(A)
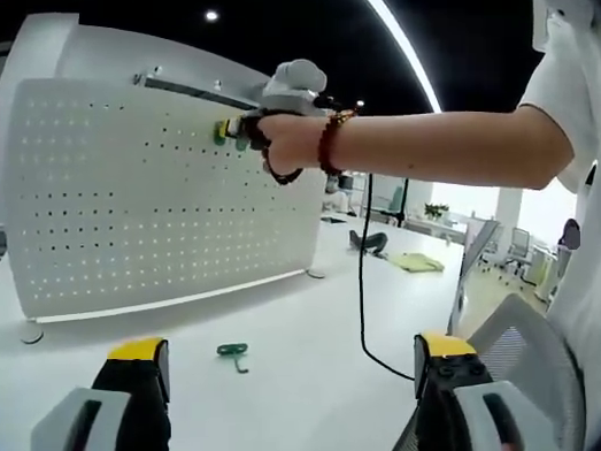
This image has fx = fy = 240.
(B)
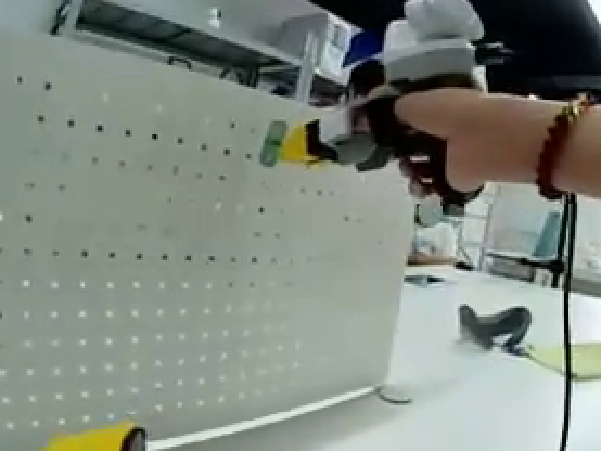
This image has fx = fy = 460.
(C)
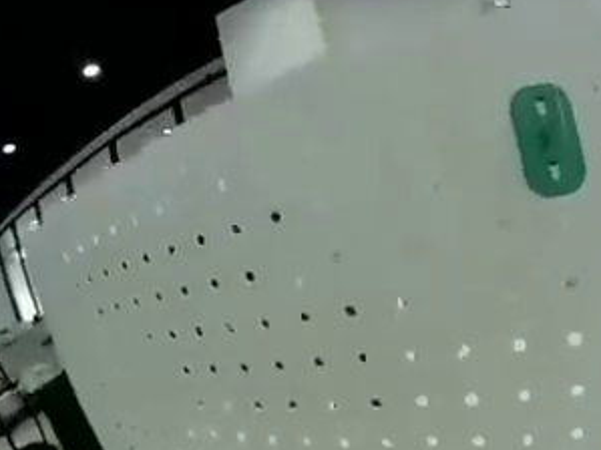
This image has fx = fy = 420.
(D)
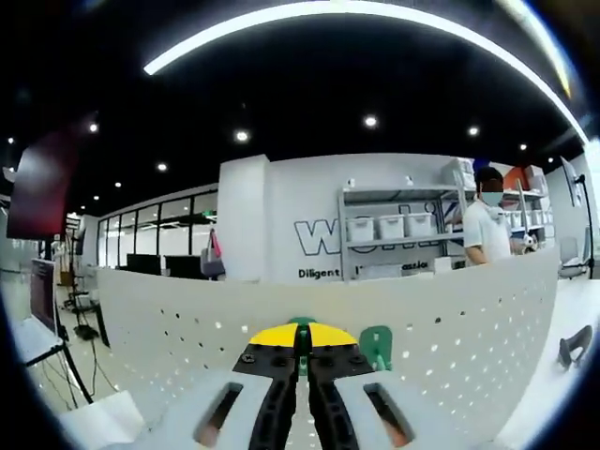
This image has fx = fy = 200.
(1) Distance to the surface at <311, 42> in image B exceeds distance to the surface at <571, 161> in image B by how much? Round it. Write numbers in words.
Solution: two hundred sixty-seven centimetres
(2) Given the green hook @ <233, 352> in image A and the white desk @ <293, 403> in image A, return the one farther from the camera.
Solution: the green hook
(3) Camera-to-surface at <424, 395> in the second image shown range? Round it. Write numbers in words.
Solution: sixty-four centimetres
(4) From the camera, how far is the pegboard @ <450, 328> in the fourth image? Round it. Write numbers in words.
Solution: eleven centimetres
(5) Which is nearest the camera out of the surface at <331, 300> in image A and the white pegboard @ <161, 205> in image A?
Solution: the white pegboard @ <161, 205> in image A
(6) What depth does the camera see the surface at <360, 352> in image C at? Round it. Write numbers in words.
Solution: twenty centimetres
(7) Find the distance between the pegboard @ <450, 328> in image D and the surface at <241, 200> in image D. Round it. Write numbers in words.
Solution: two hundred sixty-five centimetres
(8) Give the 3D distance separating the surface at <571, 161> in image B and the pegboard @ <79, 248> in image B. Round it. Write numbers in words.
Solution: thirty-six centimetres
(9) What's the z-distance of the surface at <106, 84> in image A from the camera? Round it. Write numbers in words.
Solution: twenty-two centimetres
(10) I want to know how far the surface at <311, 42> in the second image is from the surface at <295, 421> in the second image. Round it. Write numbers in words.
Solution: two hundred seventy-eight centimetres
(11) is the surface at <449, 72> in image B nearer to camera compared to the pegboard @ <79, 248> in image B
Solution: yes
